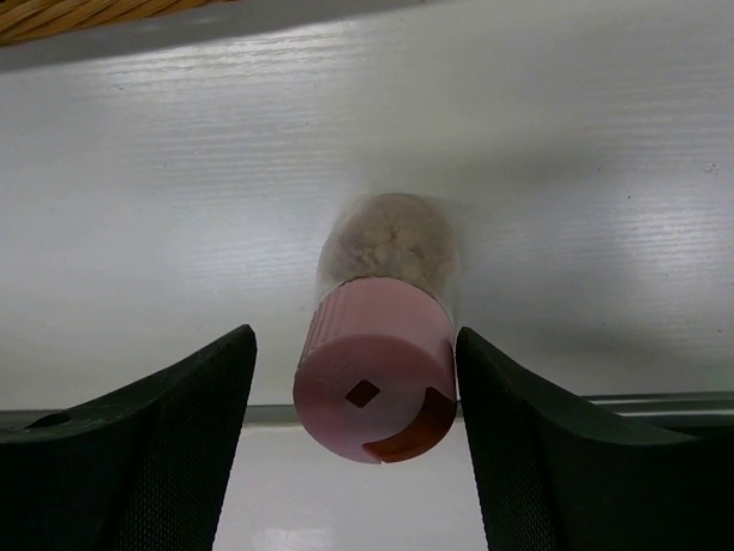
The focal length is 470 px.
Range to the surface at (630, 348) (inches)? Roughly is fine. The depth is 9 inches.
Depth comparison between the pink cap at pixel (378, 373) and the surface at (221, 77): which is farther? The surface at (221, 77) lies farther out.
I wonder if the surface at (401, 436) is further away from the camera than the surface at (695, 372). Return a boolean. false
How far is the surface at (314, 324) from me, looking through this camera (inches)? Roughly is fine. 6 inches or so.
